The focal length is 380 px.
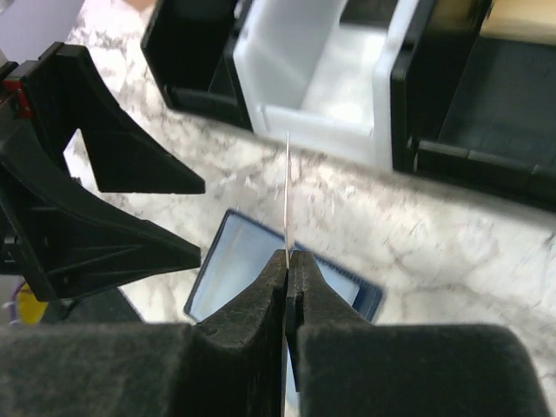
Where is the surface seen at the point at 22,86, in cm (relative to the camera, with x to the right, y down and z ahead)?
(-12.4, -6.0, 19.4)

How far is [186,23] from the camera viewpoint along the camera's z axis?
347 mm

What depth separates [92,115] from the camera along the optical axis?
24.6cm

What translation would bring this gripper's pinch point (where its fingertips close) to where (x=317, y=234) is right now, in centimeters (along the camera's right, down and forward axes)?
(2.4, 0.1, 13.8)

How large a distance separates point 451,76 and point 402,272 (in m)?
0.130

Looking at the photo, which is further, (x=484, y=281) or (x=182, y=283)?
(x=182, y=283)

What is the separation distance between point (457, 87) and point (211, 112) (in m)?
0.197

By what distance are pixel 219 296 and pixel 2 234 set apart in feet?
0.567

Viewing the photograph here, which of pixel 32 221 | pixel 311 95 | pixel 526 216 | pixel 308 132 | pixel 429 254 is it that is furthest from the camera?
pixel 311 95

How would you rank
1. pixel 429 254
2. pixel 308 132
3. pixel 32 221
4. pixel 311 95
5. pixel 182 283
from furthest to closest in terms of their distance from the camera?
pixel 182 283
pixel 311 95
pixel 308 132
pixel 429 254
pixel 32 221

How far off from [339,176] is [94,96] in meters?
0.171

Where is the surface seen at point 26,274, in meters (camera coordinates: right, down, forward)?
(-0.124, 0.033, 0.196)

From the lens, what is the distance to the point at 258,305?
0.295ft

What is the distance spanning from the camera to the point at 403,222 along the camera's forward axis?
0.250 meters

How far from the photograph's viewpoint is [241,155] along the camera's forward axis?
0.351m

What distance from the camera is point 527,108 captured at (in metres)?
0.218

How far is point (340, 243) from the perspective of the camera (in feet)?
0.903

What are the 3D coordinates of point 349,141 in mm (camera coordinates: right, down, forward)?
(47, -44, 244)

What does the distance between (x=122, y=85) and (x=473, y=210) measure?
1.471 ft

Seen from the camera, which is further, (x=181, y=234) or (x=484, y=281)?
(x=181, y=234)

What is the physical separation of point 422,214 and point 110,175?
0.714 feet

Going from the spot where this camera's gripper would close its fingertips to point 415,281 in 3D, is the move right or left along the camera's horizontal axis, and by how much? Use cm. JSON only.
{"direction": "right", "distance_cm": 8.4}

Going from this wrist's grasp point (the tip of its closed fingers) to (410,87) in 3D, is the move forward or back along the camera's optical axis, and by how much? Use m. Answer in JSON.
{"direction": "forward", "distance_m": 0.043}

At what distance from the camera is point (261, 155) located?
1.104 feet

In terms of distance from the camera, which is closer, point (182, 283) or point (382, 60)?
point (382, 60)

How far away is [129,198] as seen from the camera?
0.439 metres

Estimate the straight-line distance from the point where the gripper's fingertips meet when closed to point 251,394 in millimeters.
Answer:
94
